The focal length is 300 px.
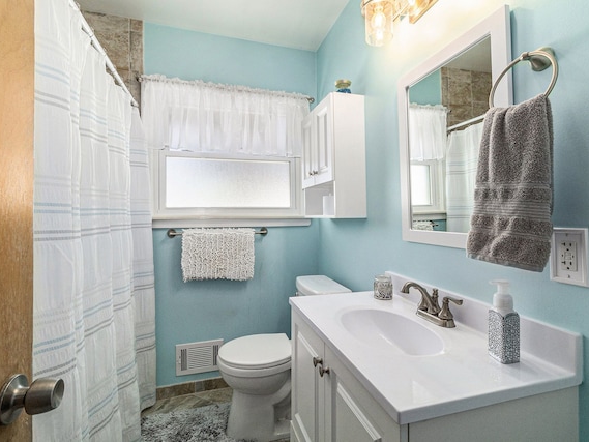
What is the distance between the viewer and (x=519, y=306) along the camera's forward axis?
0.83 m

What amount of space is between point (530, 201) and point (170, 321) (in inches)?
80.8

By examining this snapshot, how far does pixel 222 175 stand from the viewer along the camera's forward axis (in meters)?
2.20

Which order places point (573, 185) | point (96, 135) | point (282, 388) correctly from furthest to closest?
point (282, 388), point (96, 135), point (573, 185)

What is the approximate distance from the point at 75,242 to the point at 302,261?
5.07 feet

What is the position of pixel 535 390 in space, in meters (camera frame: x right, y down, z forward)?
(0.53, 0.37, 0.65)

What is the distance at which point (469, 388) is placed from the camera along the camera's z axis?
633mm

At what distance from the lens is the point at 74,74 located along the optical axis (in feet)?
3.41

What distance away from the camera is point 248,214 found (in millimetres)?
2211

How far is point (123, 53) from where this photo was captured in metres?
1.97

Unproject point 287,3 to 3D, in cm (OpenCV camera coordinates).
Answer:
(-4, -131, 182)

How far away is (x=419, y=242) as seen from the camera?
121cm

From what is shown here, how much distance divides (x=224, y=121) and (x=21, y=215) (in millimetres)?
1746

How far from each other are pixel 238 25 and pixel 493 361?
2285 millimetres

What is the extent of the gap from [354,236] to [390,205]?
40 centimetres

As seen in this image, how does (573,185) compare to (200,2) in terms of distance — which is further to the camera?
(200,2)

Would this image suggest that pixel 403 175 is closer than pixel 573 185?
No

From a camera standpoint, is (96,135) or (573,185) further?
(96,135)

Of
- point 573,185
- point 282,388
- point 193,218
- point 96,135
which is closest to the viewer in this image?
point 573,185

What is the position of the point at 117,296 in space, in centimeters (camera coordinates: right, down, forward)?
(-82, 35, 143)

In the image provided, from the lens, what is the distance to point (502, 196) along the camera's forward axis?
28.8 inches

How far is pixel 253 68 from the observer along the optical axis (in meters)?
2.21

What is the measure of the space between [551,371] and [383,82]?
1304mm
